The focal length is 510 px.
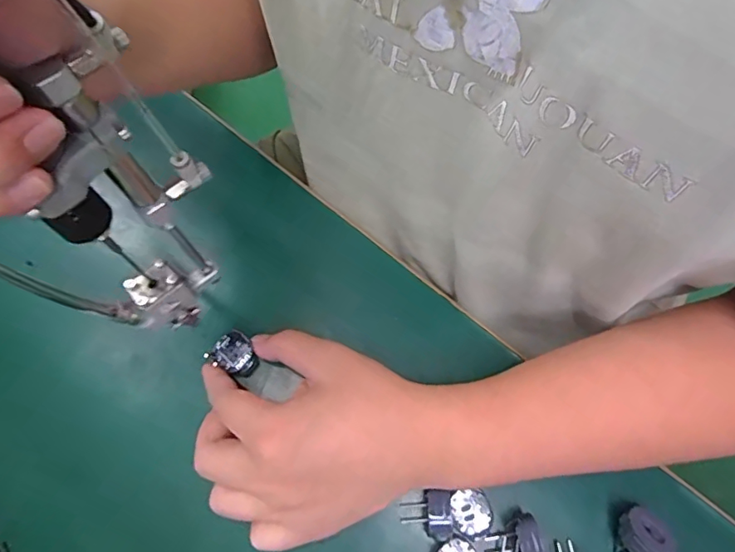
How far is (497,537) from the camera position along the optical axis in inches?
12.25

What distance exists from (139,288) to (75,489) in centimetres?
14.4

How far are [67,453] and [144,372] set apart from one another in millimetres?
63

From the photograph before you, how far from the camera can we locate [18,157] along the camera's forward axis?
6.62 inches

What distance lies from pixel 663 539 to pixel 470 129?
10.00 inches

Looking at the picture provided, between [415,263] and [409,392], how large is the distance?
12.5 cm

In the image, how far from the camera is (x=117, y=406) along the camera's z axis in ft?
1.170

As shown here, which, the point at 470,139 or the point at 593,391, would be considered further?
the point at 593,391

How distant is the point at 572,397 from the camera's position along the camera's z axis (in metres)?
0.280

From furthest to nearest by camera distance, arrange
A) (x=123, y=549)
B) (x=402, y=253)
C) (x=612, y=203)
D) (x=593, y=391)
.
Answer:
(x=402, y=253), (x=123, y=549), (x=593, y=391), (x=612, y=203)

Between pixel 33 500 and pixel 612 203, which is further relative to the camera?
pixel 33 500

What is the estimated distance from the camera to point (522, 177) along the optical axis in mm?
247

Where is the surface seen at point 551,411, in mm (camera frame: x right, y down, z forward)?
(100, 73, 277)

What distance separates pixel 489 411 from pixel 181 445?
20.1cm

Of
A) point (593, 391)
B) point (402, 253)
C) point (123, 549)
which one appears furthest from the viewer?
point (402, 253)

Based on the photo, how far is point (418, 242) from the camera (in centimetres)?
35.8

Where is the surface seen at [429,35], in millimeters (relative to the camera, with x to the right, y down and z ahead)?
(29, -110, 226)

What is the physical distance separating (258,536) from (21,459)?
0.530 feet

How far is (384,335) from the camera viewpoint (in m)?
0.345

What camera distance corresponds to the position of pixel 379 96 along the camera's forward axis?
0.278 metres

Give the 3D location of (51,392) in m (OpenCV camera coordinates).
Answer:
(-0.210, 0.077, 0.359)

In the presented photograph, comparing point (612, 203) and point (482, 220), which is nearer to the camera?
point (612, 203)

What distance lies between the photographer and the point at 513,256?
12.06 inches
